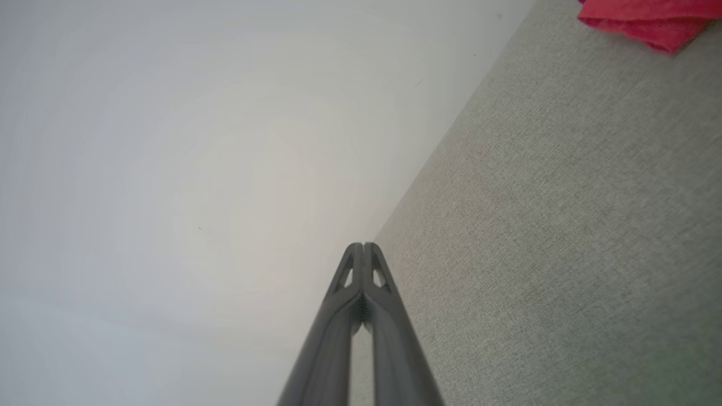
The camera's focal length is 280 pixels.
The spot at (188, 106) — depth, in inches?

21.1 inches.

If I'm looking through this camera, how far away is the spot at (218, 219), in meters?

0.698 meters.

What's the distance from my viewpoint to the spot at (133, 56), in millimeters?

475 millimeters.

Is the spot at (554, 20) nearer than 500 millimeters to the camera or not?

Yes.

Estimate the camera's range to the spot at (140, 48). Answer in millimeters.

470 millimeters.

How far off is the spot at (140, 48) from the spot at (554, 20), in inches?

24.0 inches.

